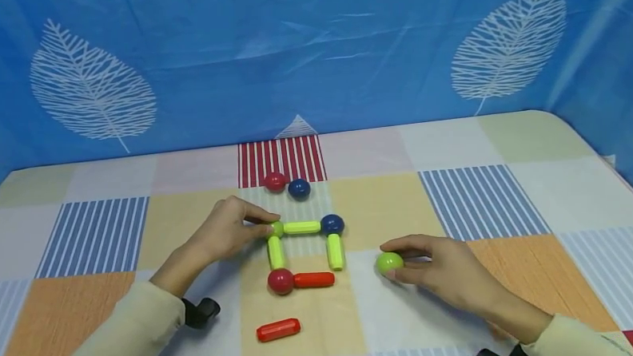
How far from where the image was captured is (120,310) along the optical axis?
34.4 cm

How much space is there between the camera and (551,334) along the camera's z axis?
35.5 cm

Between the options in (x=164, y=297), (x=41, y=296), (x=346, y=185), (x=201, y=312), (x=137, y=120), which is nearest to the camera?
(x=164, y=297)

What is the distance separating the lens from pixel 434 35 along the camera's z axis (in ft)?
1.881

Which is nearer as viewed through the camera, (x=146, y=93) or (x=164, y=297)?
(x=164, y=297)

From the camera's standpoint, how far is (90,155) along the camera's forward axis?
60.2 centimetres

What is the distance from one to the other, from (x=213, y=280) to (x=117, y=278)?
13.4 cm

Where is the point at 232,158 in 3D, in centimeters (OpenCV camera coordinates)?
(-14.7, -3.9, 64.0)

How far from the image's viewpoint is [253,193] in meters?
0.593

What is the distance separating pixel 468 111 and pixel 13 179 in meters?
0.805

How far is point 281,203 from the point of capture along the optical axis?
58.1 centimetres

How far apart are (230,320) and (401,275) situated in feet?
0.716

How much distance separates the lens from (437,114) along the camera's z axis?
70.5 centimetres

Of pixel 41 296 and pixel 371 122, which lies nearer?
pixel 41 296

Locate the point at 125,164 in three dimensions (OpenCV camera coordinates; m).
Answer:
(-0.331, -0.025, 0.618)

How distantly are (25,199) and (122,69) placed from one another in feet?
0.990

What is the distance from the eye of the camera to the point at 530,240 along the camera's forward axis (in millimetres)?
552

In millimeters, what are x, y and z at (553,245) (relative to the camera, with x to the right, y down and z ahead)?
(317, 101, 550)

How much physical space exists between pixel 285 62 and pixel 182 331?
0.428m

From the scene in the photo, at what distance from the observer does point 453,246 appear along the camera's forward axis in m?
0.438

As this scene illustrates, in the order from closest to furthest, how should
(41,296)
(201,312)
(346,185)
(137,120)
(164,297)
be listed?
(164,297), (201,312), (41,296), (137,120), (346,185)

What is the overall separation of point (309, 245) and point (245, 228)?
0.385 ft

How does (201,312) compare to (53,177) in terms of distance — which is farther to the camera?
(53,177)
